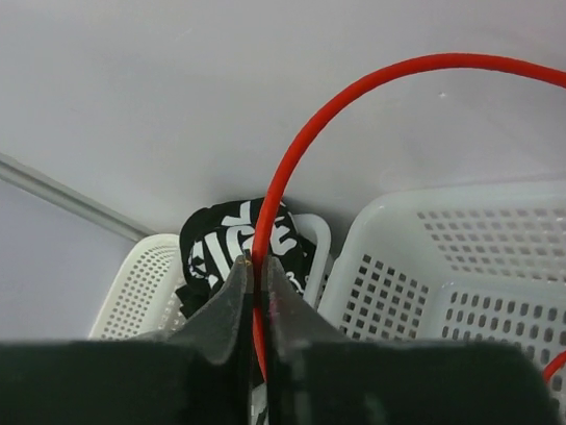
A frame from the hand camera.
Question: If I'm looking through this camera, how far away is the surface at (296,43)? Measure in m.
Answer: 0.218

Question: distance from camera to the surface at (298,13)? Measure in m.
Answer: 0.199

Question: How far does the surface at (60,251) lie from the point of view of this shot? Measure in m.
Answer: 0.653

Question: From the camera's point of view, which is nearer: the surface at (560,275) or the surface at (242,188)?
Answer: surface at (560,275)

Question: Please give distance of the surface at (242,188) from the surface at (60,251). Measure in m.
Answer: 0.409

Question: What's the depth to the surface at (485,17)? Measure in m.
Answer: 0.173

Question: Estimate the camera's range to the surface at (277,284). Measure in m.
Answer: 0.112

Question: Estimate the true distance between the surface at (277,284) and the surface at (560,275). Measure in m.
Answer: 0.274

